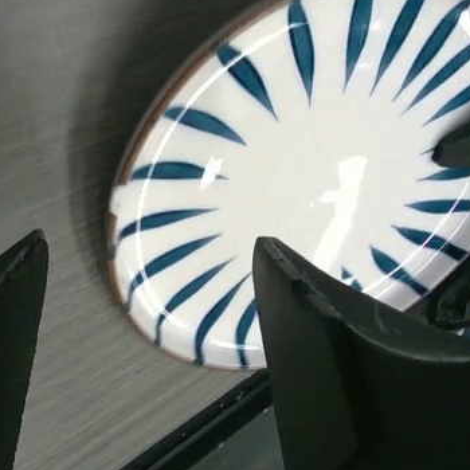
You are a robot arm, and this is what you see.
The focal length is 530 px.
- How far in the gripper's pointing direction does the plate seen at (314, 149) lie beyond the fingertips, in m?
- About 0.073 m along the axis.
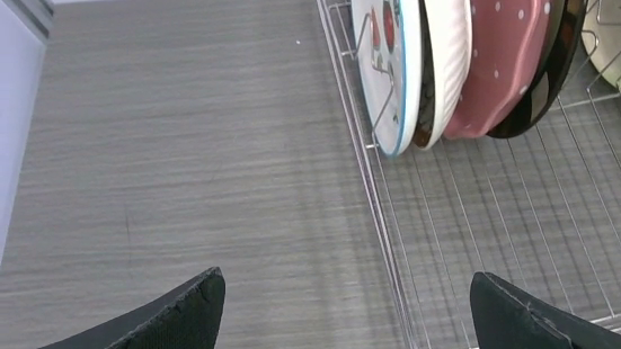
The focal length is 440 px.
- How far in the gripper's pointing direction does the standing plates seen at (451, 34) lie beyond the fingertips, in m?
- About 0.175 m along the axis.
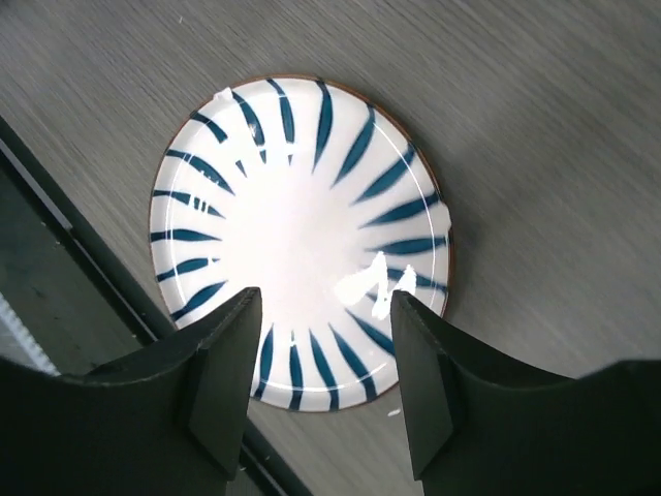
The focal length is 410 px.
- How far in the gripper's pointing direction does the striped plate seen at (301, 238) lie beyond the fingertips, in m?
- About 0.078 m along the axis.
